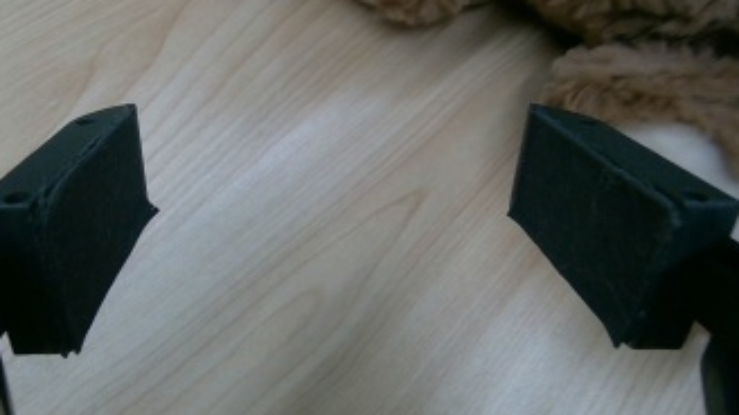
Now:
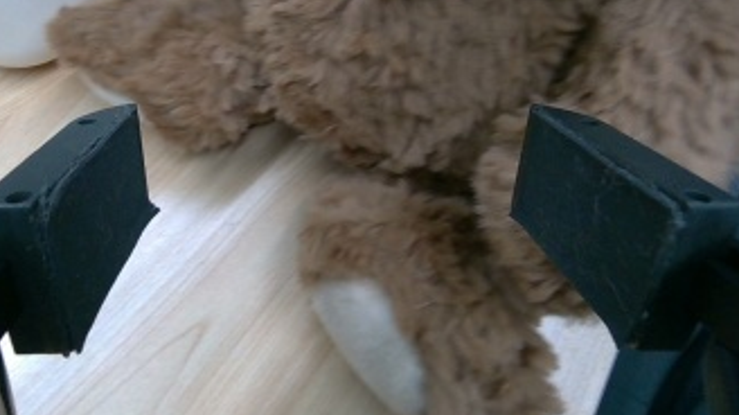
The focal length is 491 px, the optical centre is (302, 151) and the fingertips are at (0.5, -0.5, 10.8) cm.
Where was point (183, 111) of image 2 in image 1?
out of view
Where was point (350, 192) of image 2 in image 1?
[622, 53]
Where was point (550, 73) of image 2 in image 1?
out of view
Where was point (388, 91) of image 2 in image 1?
out of view
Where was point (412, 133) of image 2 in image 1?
out of view
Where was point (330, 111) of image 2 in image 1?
out of view
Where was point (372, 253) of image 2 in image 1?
[691, 98]
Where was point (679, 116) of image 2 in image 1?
out of view
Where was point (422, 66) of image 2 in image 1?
out of view
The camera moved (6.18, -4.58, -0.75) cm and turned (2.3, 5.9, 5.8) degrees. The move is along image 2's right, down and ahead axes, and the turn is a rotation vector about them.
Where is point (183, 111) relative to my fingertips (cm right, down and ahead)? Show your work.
In image 1: out of view, so can't triangulate
Estimated depth: about 18.8 cm
Right of the camera = (x - centre x) * depth / focal length = (183 - 302) * 18.8 / 491 = -4.6 cm
Down from the camera = (y - centre y) * depth / focal length = (111 - 151) * 18.8 / 491 = -1.5 cm
Offset = (right, down, depth) - fingertips = (-4.6, -1.5, 18.8) - (0.5, -0.5, 10.8) = (-5.1, -1.0, 8.0) cm
Between the fingers? no
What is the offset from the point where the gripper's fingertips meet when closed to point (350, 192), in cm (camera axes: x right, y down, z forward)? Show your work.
In image 1: (622, 53)
Lens distortion: small
Without the rotation = (622, 53) rotated by (-2.3, -5.9, -5.8) degrees = (543, 51)
Disparity in x = 543 - 350 = 193 px
Pixels from centre = 543 - 302 = 241 px
Depth = (focal length * move right - pixels from centre * move ahead) / disparity = (491 * 6.18 - 241 * (-0.75)) / 193 = (3034.38 - (-180.75)) / 193 = 3215.13 / 193 = 16.7 cm
Right of the camera = (x - centre x) * depth / focal length = (350 - 302) * 16.7 / 491 = 1.6 cm
Down from the camera = (y - centre y) * depth / focal length = (192 - 151) * 16.7 / 491 = 1.4 cm
Offset = (right, down, depth) - fingertips = (1.6, 1.4, 16.7) - (0.5, -0.5, 10.8) = (1.1, 1.9, 5.9) cm
Between the fingers? no
